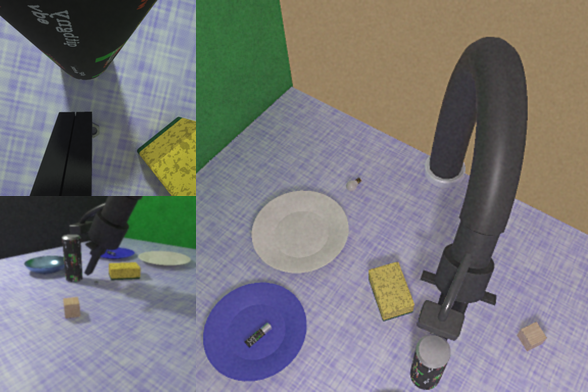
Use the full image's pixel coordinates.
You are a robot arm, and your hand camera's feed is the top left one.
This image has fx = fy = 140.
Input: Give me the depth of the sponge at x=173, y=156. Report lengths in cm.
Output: 11.3
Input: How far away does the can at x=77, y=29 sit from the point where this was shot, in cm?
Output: 2.7
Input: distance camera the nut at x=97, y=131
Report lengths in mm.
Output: 139
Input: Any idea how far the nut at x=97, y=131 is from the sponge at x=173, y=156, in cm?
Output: 6.9
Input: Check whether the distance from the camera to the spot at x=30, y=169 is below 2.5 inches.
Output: nope
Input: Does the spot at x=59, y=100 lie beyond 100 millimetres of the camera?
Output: yep
